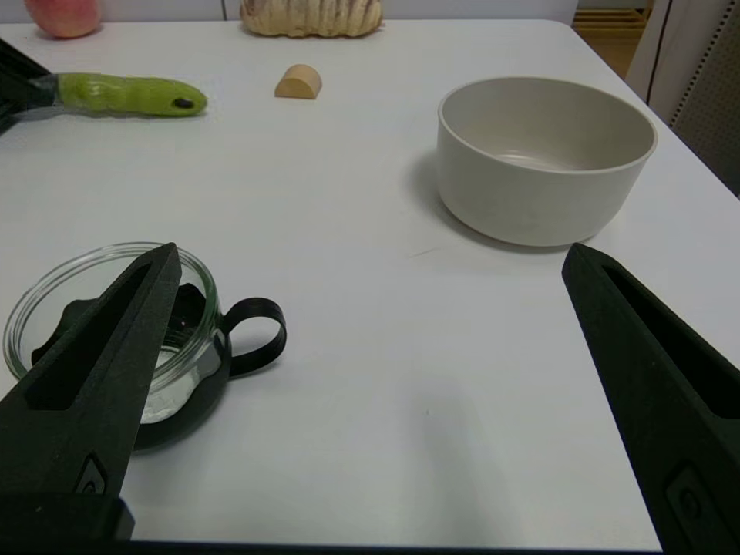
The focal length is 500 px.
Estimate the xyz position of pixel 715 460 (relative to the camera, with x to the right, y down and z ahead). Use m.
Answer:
(0.050, 0.027, 0.077)

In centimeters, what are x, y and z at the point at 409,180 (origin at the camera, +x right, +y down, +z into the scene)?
(2.7, -6.9, 36.0)

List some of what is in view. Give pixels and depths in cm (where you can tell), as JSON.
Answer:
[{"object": "brush", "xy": [122, 95], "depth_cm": 40.1}, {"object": "glass cup", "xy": [200, 353]}]

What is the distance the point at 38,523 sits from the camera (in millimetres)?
56

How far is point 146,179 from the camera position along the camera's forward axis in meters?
0.350

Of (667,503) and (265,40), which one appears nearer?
(667,503)

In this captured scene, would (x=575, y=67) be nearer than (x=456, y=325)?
No

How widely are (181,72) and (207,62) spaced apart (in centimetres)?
3.6

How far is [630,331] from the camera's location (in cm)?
10.2

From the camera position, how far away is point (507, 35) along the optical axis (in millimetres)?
598

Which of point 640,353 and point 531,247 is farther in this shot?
point 531,247

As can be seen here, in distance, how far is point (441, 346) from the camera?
0.250 metres

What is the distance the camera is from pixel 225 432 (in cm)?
21.0

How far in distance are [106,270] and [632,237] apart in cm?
30.0

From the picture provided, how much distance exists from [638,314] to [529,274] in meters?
0.187

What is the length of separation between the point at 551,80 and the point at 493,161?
12.1cm

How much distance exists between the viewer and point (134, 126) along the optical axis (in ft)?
1.332

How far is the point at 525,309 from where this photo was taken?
0.889ft
